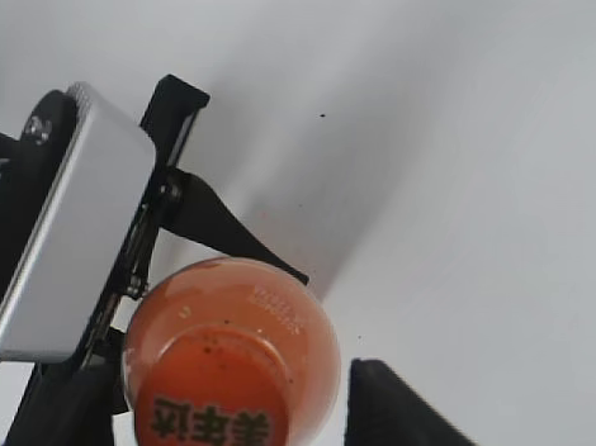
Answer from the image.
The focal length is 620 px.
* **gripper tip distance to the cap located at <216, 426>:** 0.007 meters
